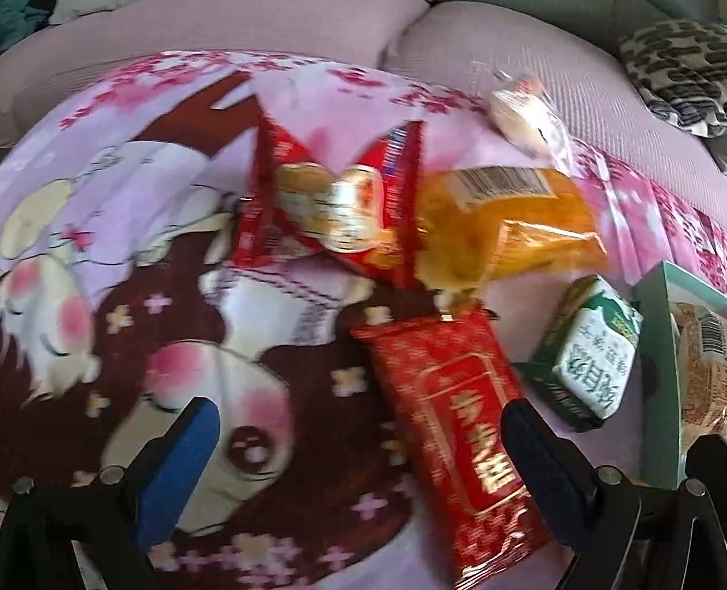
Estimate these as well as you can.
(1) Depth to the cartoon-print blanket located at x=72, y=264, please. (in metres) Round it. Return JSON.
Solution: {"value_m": 0.14}
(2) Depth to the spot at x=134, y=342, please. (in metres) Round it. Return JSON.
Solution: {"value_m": 0.13}
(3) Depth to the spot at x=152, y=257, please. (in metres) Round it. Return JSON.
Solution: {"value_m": 0.15}
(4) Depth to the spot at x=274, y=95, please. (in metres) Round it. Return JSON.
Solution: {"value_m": 0.22}
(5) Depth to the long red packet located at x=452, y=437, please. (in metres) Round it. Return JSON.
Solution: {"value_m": 0.12}
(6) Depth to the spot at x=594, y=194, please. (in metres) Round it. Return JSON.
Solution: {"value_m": 0.22}
